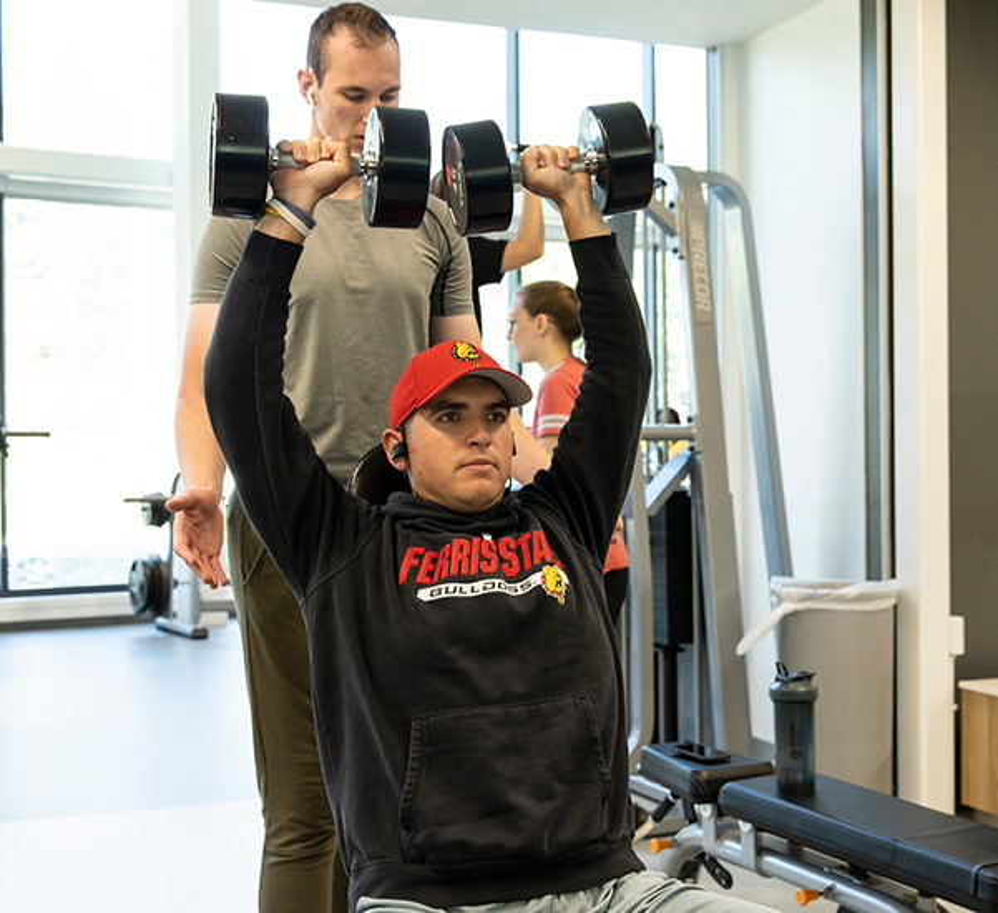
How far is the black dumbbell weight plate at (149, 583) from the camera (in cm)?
627.7
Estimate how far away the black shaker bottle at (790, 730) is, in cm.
244.3
